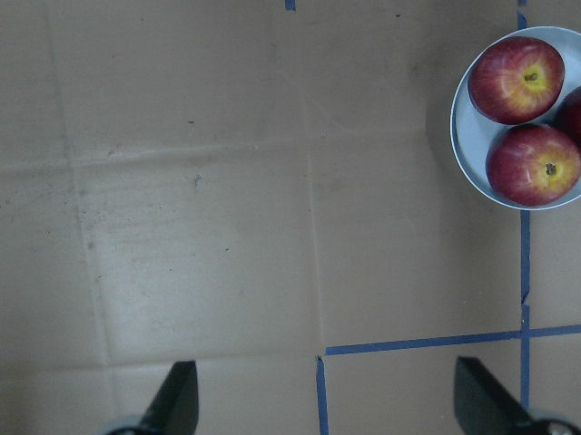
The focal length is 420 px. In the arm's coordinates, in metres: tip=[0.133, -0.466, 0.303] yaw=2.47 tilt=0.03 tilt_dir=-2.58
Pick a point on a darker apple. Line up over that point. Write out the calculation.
Darker apple: at (515, 81)
Spot straight below the gripper: (303, 249)
Error right in the picture ≈ 0.187 m
Error up in the picture ≈ 0.157 m
Picture right, in the arm's axes = (cos(yaw), sin(yaw)) = (cos(2.47), sin(2.47)) = (-0.783, 0.622)
Picture up, in the arm's axes = (-sin(yaw), cos(yaw)) = (-0.622, -0.783)
Move = error right · picture right + error up · picture up = 0.187 · (-0.783, 0.622) + 0.157 · (-0.622, -0.783) = (-0.244, -0.007) m
Target = tip + move = (0.133, -0.466) + (-0.244, -0.007) = (-0.111, -0.473) m
Length of the move = √((-0.244)² + (-0.007)²) = 0.244 m
Lined up before the move (within 0.02 m)? 0.244 ≥ 0.02, so no
